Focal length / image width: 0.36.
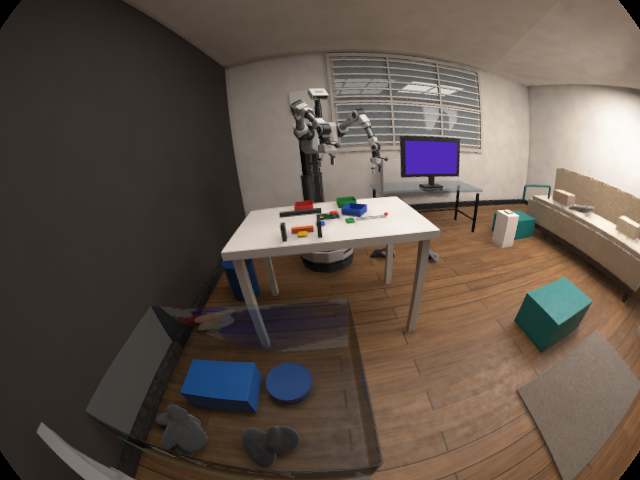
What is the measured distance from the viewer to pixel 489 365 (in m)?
1.036

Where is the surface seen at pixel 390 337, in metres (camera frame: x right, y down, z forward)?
(0.485, 0.670, 1.442)

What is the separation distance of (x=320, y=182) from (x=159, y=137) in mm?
1534

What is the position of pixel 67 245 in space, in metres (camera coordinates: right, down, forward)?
(-1.201, 0.026, 0.621)

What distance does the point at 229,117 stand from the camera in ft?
9.956

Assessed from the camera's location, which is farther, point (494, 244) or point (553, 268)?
point (494, 244)

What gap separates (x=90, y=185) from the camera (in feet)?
2.549

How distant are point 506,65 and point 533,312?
3873 mm

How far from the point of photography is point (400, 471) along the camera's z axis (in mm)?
628

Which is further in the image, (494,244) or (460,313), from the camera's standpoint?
(494,244)

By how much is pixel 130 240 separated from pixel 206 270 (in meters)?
1.097

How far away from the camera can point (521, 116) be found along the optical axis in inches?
117.82

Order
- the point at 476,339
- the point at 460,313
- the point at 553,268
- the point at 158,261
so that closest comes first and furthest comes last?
the point at 476,339 < the point at 158,261 < the point at 460,313 < the point at 553,268

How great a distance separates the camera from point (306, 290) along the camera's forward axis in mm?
2042

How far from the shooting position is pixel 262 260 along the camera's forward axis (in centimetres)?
262.7

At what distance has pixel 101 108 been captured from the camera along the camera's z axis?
0.755 metres

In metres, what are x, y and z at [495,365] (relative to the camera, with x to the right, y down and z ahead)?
(1.120, 0.801, 1.019)

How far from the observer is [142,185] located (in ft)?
4.111

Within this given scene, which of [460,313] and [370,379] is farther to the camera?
[460,313]

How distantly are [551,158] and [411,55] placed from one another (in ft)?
11.130

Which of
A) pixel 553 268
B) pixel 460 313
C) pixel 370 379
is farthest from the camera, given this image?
pixel 553 268

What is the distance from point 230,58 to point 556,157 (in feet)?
19.422

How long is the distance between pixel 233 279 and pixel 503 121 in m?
5.213
